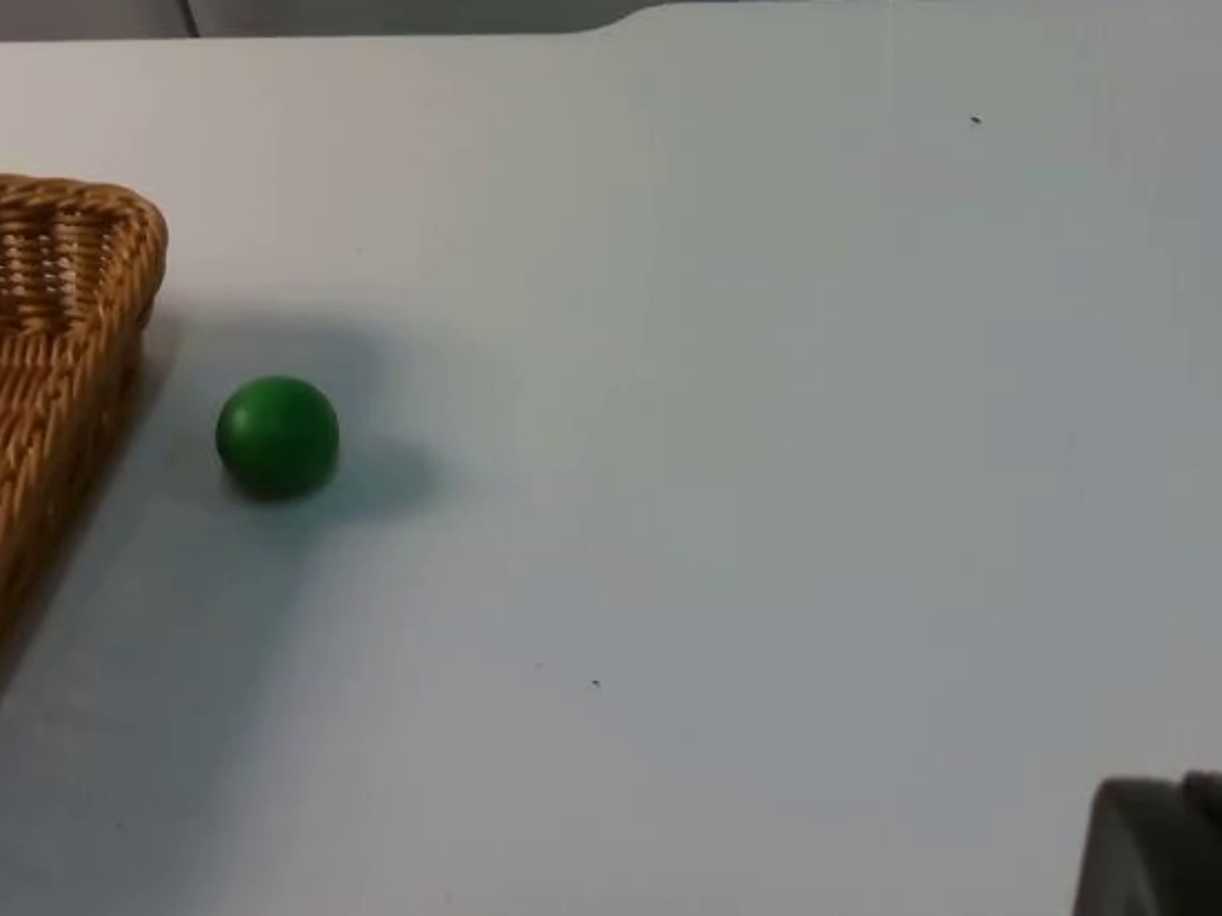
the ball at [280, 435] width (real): 43 mm
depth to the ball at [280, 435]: 480 mm
